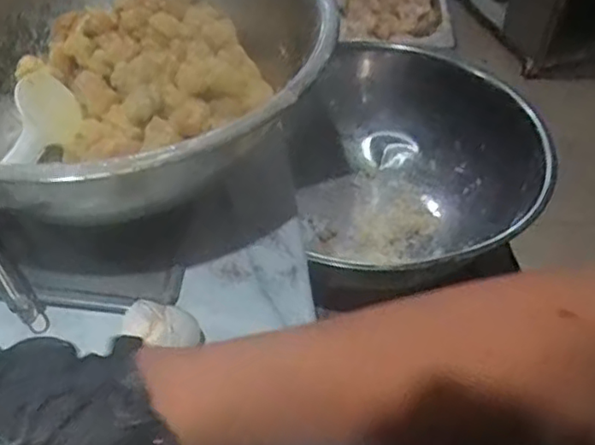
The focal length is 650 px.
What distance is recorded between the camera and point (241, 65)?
1.676ft

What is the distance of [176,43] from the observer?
20.72 inches

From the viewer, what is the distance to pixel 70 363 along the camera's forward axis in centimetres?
27.1

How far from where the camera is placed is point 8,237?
17.80 inches

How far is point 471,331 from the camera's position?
0.286 meters

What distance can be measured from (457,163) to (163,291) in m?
0.388

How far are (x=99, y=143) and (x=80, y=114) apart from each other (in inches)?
3.13

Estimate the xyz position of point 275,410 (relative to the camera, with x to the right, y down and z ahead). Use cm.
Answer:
(-1.0, 7.9, 27.5)

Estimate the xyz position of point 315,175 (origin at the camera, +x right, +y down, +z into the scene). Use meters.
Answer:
(0.018, -0.052, 0.724)

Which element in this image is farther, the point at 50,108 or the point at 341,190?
the point at 341,190

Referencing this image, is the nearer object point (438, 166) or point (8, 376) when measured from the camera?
point (8, 376)

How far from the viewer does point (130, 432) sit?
0.245 meters

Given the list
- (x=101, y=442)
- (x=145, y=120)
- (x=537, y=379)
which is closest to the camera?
(x=101, y=442)

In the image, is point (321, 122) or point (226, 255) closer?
point (226, 255)

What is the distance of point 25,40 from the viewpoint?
0.573m

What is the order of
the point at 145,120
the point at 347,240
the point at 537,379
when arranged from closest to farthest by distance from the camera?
the point at 537,379, the point at 145,120, the point at 347,240

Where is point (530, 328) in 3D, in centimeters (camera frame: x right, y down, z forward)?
(9.6, 4.4, 28.4)

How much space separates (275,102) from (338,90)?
36.1 cm

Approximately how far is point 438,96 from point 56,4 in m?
0.401

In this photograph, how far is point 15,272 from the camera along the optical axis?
0.436 metres

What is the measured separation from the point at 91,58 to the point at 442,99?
1.227 ft

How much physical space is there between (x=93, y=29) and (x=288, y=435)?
1.403 ft

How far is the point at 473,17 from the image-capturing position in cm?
196.6
